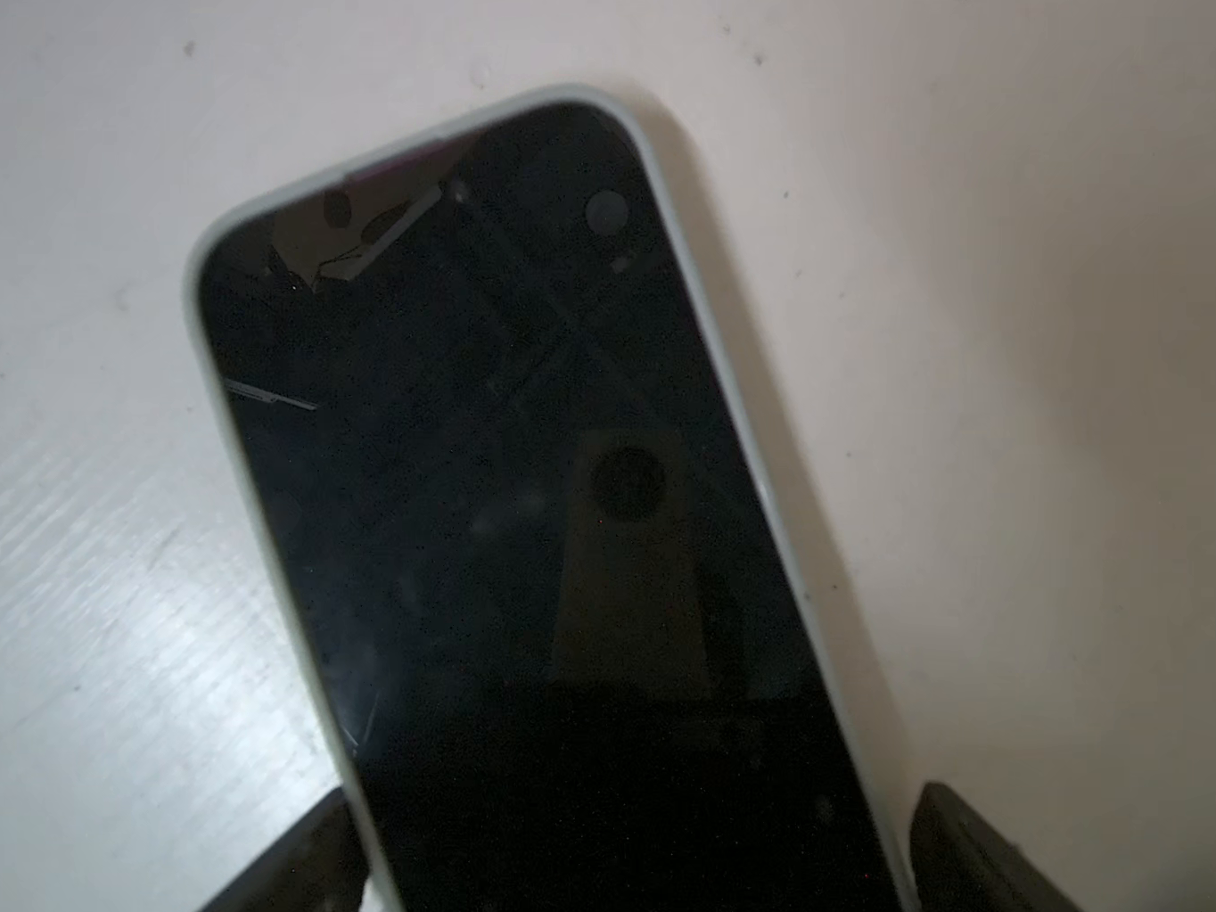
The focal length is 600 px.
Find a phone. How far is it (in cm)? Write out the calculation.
Location: (536, 563)
Endpoints: (322, 692), (784, 538)
Apparent size = sqrt((784 - 322)**2 + (692 - 538)**2) = 487 px
Physical size ~ 7.5 cm
Distance = focal length * physical size / apparent size = 600 * 7.5 / 487 = 9.2 cm
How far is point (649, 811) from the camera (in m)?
0.09
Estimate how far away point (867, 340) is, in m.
0.10
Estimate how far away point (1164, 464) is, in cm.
10.4
